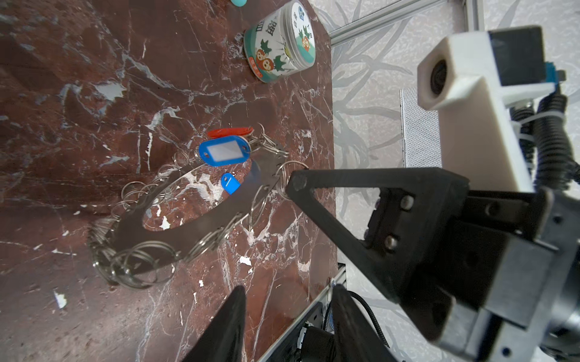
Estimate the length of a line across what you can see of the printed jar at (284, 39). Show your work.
Actual span ~ 11.1 cm
Opposite edges: (245, 54), (311, 29)
Span in pixels = sqrt((311 - 245)**2 + (54 - 29)**2) = 71 px
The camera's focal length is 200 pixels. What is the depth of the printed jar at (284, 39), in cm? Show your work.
Distance = focal length * actual span / span in pixels = 200 * 11.1 / 71 = 31.3 cm
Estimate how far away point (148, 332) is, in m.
0.195
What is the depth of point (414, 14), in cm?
59.3
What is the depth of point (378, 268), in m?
0.105
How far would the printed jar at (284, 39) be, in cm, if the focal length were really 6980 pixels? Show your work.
Distance = focal length * actual span / span in pixels = 6980 * 11.1 / 71 = 1091.2 cm
